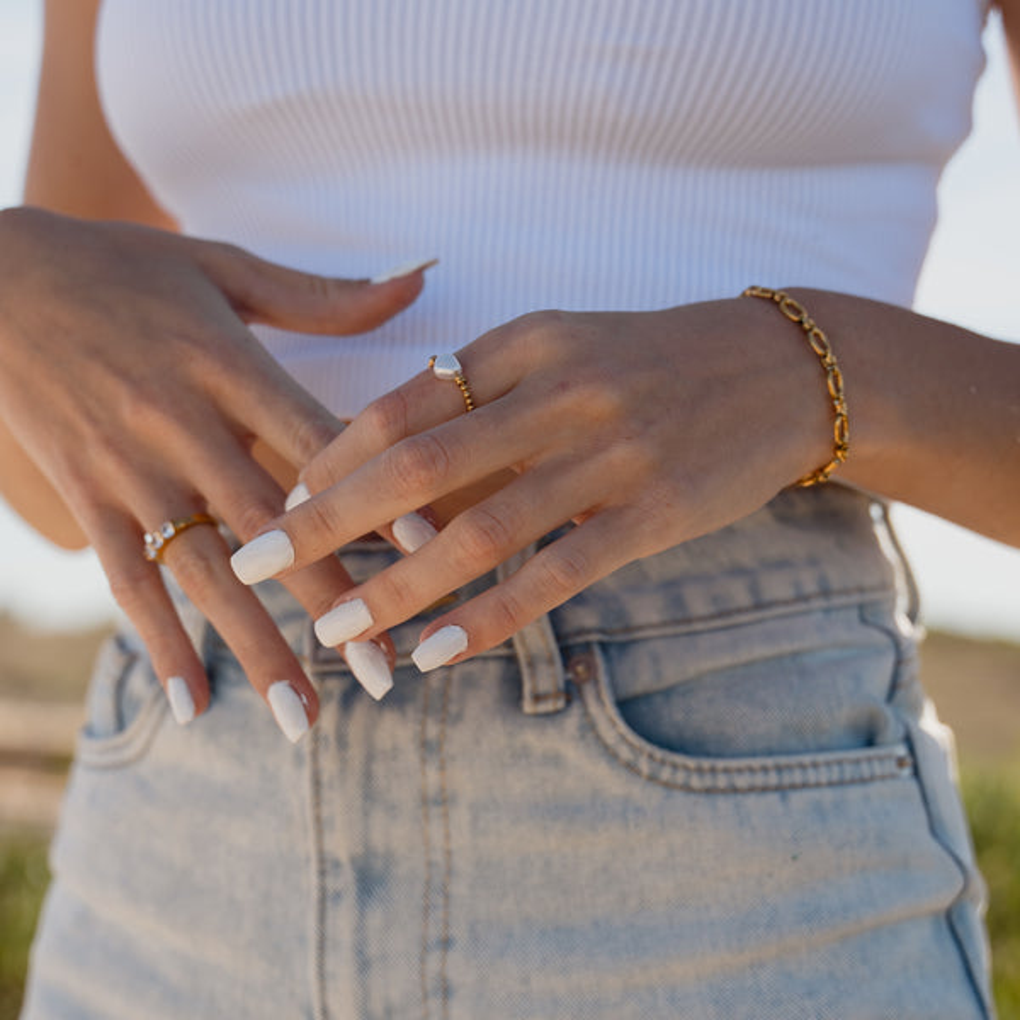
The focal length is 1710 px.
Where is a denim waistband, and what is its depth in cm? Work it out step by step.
Location: (657, 587)
Opposite edges: (198, 643), (896, 551)
Size in pixels = √((896 − 198)² + (643 − 551)²) = 704 px
Real size ≈ 24.6 cm
Distance from the camera = focal length × real size ÷ size in pixels = 1710 × 24.6 ÷ 704 = 59.8 cm
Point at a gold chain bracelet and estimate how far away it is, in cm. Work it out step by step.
Location: (828, 376)
Opposite edges: (782, 291), (842, 461)
Size in pixels = √((842 − 782)² + (461 − 291)²) = 180 px
Real size ≈ 5.9 cm
Distance from the camera = focal length × real size ÷ size in pixels = 1710 × 5.9 ÷ 180 = 56.0 cm
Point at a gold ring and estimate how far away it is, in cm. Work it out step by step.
Location: (170, 534)
Opposite edges: (145, 549), (208, 514)
Size in pixels = √((208 − 145)² + (549 − 514)²) = 72 px
Real size ≈ 2.4 cm
Distance from the camera = focal length × real size ÷ size in pixels = 1710 × 2.4 ÷ 72 = 57.0 cm
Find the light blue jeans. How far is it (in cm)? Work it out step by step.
Location: (541, 813)
Opposite edges: (58, 881), (949, 759)
Size in pixels = √((949 − 58)² + (881 − 759)²) = 899 px
Real size ≈ 30.2 cm
Distance from the camera = focal length × real size ÷ size in pixels = 1710 × 30.2 ÷ 899 = 57.4 cm
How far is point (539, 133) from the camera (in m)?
0.617
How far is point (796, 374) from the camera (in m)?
0.549
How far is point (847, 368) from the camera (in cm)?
56.1
